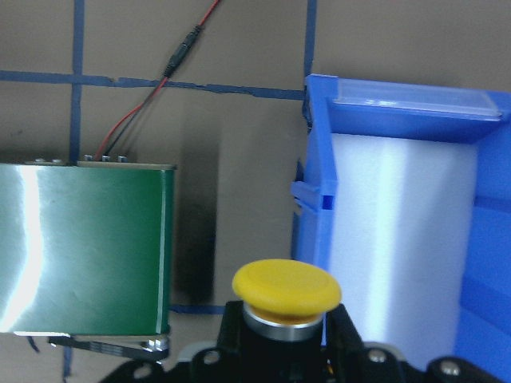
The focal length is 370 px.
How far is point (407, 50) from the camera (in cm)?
39.8
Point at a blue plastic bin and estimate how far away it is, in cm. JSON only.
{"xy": [348, 107], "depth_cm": 33.2}
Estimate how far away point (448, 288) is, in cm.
39.2
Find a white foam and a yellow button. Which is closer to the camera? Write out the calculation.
White foam: pixel (403, 205), depth ≈ 38.2 cm
Yellow button: pixel (284, 290), depth ≈ 13.8 cm
Comparison: 13.8 < 38.2
Closer: yellow button
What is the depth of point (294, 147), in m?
0.400
